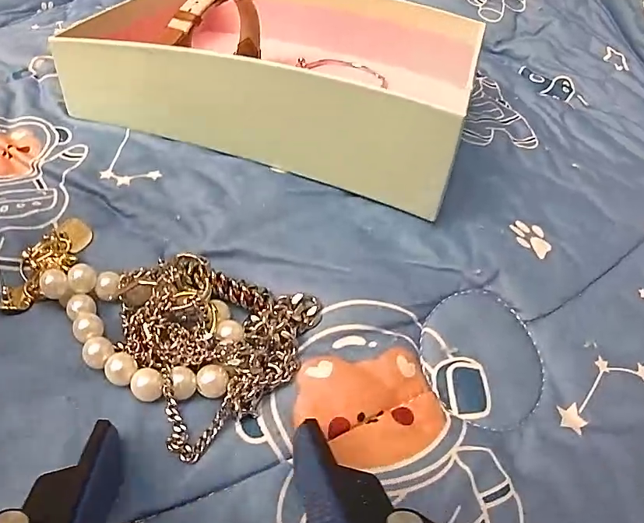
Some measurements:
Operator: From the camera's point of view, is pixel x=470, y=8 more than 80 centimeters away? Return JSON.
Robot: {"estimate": false}
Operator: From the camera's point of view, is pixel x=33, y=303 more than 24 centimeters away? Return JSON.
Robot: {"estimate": false}
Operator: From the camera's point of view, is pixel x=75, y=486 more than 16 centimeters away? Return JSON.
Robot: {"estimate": false}
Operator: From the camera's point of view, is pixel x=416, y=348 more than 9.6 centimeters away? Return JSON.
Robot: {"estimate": true}
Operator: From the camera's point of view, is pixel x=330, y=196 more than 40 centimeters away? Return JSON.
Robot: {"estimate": false}
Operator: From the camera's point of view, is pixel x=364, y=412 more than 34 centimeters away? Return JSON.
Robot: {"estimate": false}
